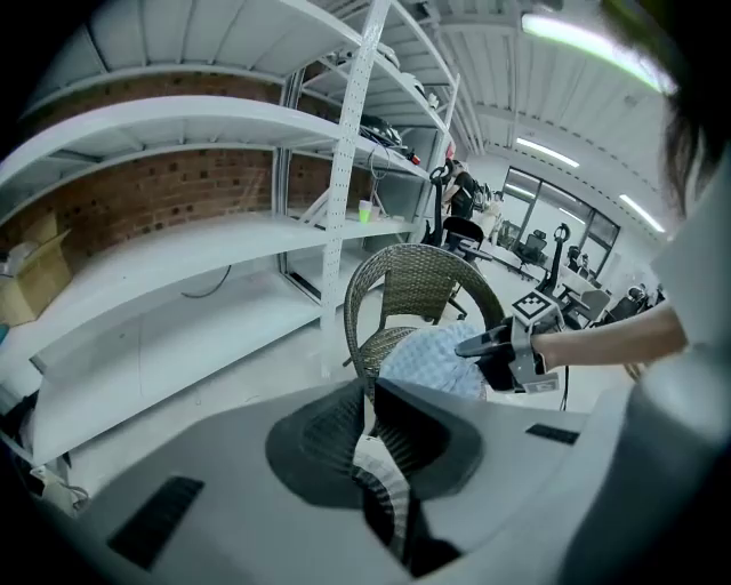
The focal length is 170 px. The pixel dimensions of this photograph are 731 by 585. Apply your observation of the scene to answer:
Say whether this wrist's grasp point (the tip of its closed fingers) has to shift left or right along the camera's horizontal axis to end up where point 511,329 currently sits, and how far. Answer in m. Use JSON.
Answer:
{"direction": "right", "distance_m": 0.229}

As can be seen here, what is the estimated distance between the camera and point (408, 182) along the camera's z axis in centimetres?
141.2

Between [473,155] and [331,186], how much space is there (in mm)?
5227

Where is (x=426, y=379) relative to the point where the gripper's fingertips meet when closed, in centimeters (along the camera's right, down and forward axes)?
(10.1, 10.1, 17.2)

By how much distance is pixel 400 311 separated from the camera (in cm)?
63.2

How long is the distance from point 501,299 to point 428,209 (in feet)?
5.343

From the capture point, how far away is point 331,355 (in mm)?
911

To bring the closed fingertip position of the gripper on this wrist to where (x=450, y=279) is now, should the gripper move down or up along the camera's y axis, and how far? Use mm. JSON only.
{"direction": "up", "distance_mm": 107}

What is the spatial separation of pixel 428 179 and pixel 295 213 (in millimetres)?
1012

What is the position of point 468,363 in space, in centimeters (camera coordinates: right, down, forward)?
(19.6, 13.4, 28.7)

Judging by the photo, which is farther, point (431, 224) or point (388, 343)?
point (431, 224)

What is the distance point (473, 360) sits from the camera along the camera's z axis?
0.290 metres

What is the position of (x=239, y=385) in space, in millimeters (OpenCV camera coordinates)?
(-589, 429, 644)

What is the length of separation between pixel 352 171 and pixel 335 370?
159.4 centimetres

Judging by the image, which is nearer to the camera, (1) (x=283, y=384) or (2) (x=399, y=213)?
(1) (x=283, y=384)

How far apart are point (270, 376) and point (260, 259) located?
0.795 metres

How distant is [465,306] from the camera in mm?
1644

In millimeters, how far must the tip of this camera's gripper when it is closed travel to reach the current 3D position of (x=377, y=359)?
439

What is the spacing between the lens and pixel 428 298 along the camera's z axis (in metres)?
0.633

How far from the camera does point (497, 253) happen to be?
393.0 centimetres

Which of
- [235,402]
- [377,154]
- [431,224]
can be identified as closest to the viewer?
[235,402]

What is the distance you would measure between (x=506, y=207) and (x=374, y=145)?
4.923 meters

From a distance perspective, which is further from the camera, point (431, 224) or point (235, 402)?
point (431, 224)

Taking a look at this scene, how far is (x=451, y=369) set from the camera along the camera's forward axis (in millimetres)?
284

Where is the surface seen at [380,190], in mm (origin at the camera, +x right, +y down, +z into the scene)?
(152, -1045, 1587)

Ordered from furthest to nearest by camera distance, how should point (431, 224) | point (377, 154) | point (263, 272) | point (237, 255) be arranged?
point (431, 224) > point (263, 272) > point (377, 154) > point (237, 255)

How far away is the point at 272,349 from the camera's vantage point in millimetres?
852
